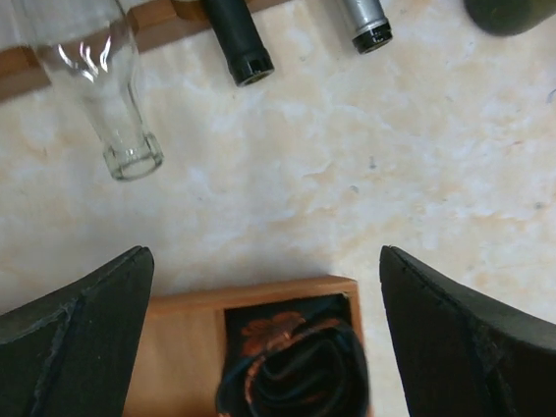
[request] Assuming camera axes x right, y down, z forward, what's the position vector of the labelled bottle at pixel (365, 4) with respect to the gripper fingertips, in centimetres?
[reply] (7.2, -15.9, 15.1)
